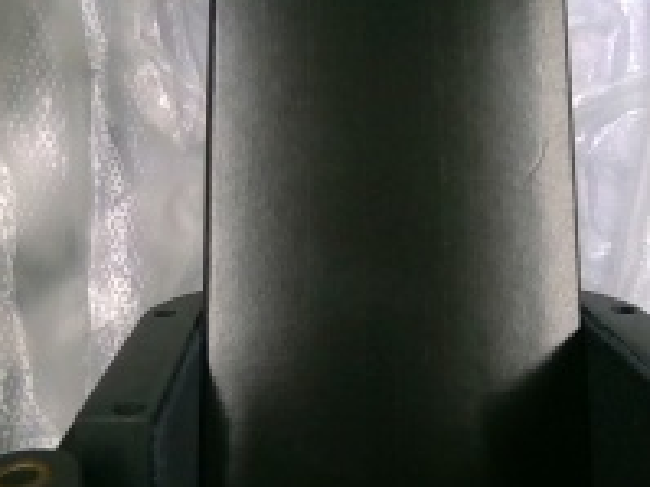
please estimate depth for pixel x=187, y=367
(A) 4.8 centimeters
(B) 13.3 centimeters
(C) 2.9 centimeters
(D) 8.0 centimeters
D
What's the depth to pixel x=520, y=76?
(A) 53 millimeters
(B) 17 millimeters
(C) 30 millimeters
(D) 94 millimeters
D
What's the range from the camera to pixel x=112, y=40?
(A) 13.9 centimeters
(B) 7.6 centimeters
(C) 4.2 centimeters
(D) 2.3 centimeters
A
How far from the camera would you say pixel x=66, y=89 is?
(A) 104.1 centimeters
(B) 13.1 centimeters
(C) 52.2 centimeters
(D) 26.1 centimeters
B
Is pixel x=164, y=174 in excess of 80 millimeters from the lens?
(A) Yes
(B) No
A
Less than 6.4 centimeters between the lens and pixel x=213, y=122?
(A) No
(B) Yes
A
